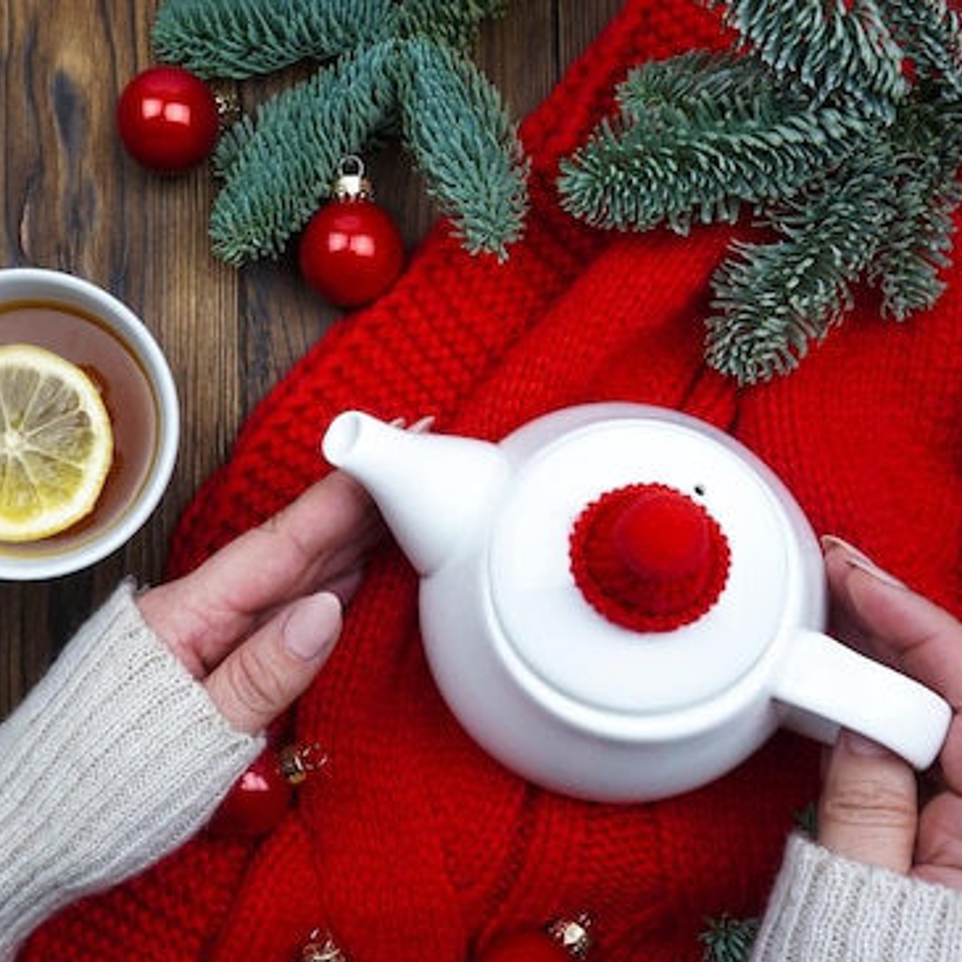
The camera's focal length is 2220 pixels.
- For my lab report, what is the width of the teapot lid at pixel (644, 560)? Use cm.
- Just about 8 cm.
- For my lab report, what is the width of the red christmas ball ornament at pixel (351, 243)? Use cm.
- Just about 3 cm.
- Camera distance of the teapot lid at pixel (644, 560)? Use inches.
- I'd estimate 22 in.
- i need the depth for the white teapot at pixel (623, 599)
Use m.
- Around 0.58 m.
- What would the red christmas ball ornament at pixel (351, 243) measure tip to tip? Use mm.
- About 45 mm.
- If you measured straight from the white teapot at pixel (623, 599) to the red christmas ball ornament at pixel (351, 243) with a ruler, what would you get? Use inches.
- About 6 in.
